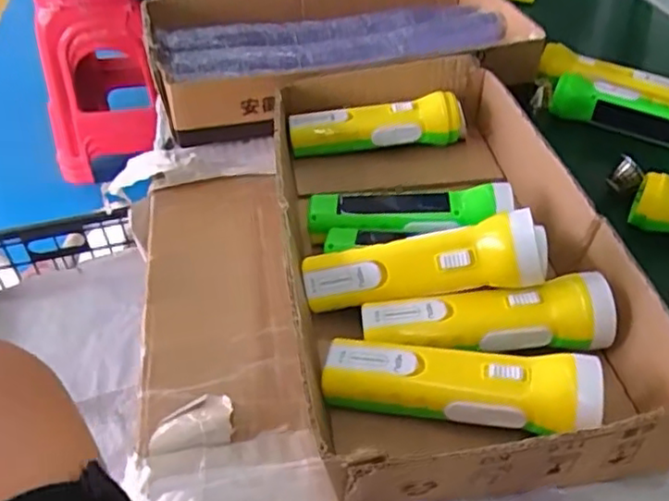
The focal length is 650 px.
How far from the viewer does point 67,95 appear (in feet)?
5.371

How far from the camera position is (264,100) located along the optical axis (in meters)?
0.620

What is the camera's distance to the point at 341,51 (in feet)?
2.334

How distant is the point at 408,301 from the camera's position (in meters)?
0.445

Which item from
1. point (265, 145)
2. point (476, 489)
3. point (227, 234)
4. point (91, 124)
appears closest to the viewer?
point (476, 489)

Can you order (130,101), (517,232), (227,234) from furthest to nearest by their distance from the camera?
1. (130,101)
2. (227,234)
3. (517,232)

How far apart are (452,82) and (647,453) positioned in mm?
397

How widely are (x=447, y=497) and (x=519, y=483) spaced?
0.139 ft

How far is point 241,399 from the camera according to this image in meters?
0.430

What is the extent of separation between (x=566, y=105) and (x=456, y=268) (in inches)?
13.27

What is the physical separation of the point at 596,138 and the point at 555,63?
99 millimetres

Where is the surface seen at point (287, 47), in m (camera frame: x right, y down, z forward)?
(-0.051, -0.220, 0.703)

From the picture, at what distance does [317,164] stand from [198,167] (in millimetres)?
112

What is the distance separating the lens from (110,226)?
110.3cm

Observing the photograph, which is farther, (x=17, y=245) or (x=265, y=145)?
(x=17, y=245)

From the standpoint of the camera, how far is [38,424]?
0.279 m

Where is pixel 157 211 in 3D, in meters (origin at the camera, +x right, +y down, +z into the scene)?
(-0.162, -0.036, 0.602)

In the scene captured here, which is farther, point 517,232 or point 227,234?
point 227,234

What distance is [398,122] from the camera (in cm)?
61.0

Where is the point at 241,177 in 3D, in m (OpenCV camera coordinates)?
(-0.088, -0.070, 0.619)

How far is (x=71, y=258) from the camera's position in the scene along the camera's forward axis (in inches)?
45.32

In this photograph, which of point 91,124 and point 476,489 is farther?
point 91,124

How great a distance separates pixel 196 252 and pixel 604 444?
14.13 inches
